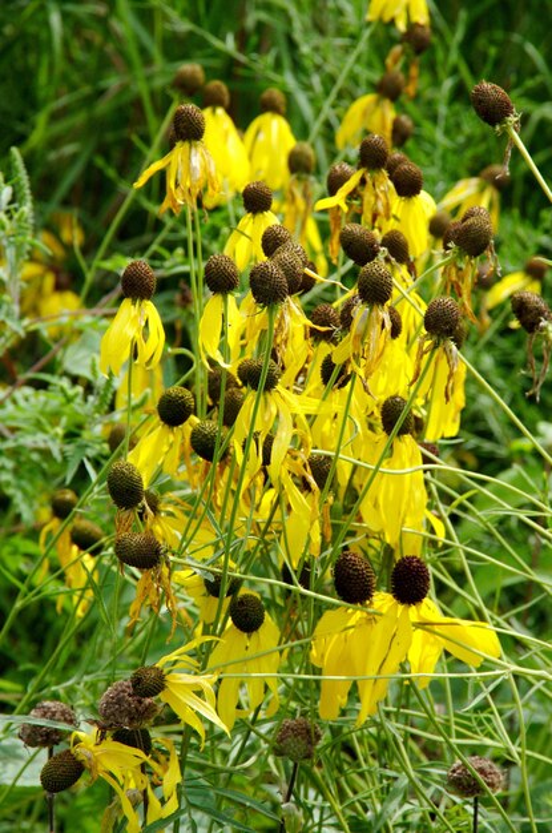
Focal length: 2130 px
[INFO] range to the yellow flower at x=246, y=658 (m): 0.658
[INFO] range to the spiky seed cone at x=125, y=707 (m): 0.653
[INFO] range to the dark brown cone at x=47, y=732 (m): 0.702
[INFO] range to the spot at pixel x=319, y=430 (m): 0.717
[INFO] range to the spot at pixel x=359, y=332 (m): 0.663
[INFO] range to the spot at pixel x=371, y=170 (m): 0.799
